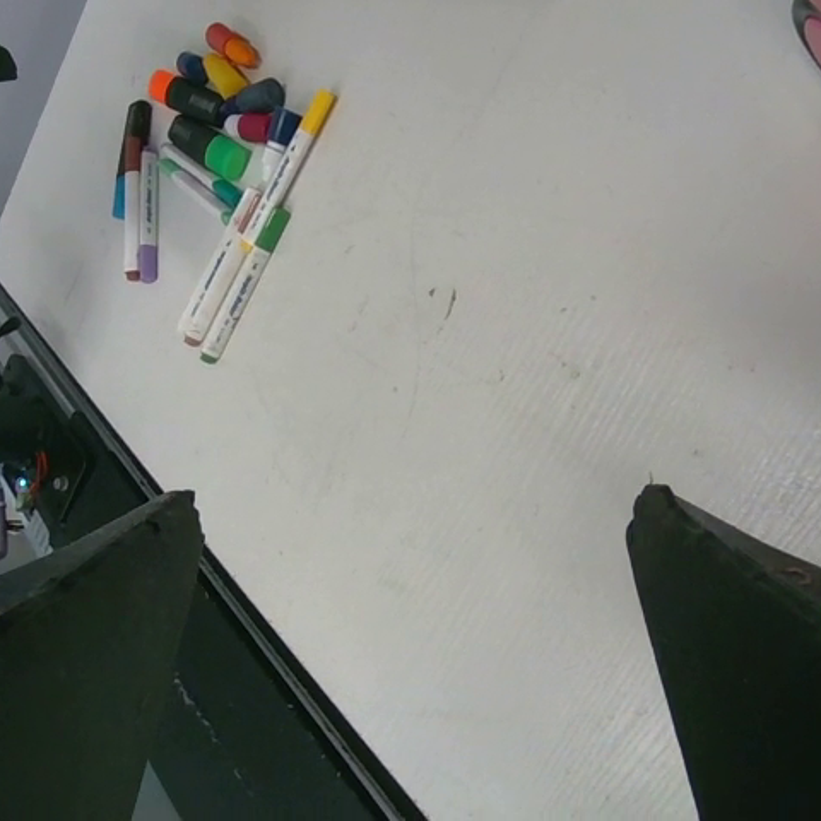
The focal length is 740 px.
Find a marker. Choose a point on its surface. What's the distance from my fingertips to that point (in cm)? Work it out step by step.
Where the fingertips would meet: at (413, 505), depth ≈ 14.9 cm
Marker: at (240, 295), depth ≈ 52.4 cm
Ahead = object depth - fingertip depth = 52.4 - 14.9 = 37.5 cm
Right of the fingertips ≈ -12.7 cm
Down from the fingertips ≈ -10.4 cm
Distance = √(ahead² + right² + down²) = √(37.5² + (-12.7)² + (-10.4)²) = 40.9 cm
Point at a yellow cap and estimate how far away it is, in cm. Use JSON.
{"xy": [320, 106], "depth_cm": 49.5}
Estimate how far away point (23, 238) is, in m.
0.764
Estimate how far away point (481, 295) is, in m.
0.407
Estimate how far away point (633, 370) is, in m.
0.349
